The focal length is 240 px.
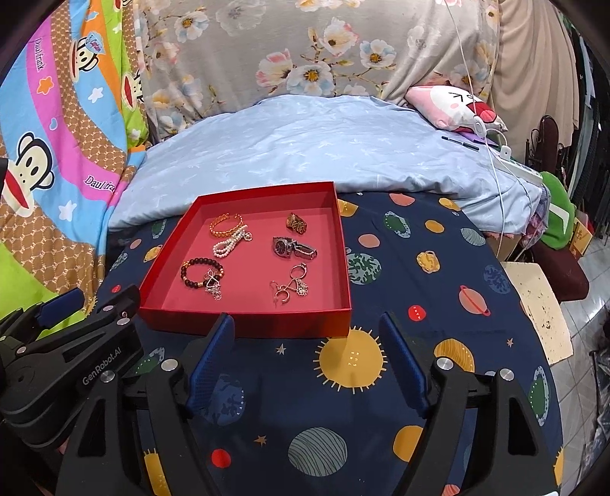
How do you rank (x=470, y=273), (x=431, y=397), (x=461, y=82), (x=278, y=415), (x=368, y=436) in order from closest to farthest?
(x=431, y=397)
(x=368, y=436)
(x=278, y=415)
(x=470, y=273)
(x=461, y=82)

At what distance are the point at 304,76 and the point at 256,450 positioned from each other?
121.6cm

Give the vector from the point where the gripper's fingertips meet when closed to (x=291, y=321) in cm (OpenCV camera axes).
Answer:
(-1.4, 2.0, 7.3)

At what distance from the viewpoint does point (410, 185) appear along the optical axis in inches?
15.83

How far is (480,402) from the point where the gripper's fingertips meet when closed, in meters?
0.10

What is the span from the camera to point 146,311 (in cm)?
21.0

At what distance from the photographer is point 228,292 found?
281mm

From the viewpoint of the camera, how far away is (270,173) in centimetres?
44.1

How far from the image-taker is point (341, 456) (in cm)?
14.3

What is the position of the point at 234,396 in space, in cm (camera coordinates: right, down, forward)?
(-6.8, 13.2, 18.9)

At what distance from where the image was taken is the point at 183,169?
52.0 cm

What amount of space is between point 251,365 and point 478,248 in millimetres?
353

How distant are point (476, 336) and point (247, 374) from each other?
24.6 centimetres

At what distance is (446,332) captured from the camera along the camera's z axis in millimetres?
211

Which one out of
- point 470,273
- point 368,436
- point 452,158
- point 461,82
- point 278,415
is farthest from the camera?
point 461,82

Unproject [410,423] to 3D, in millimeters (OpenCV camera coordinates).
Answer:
(92, 146, 154)

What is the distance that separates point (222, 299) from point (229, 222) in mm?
161

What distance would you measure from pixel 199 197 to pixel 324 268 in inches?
10.13

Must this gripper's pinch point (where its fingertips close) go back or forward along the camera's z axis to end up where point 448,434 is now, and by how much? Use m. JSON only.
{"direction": "back", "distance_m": 0.090}

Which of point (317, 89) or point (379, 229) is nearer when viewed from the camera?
point (379, 229)

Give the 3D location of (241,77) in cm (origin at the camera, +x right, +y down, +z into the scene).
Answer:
(-29.6, -82.6, 82.8)

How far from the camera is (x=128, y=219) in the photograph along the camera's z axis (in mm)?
400

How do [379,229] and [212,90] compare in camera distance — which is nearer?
[379,229]

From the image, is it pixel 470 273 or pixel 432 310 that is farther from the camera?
pixel 470 273

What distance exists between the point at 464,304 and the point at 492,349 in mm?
66

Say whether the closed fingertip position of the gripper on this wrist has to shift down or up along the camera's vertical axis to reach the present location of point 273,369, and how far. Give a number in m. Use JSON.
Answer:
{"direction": "down", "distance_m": 0.070}

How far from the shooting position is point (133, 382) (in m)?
0.06
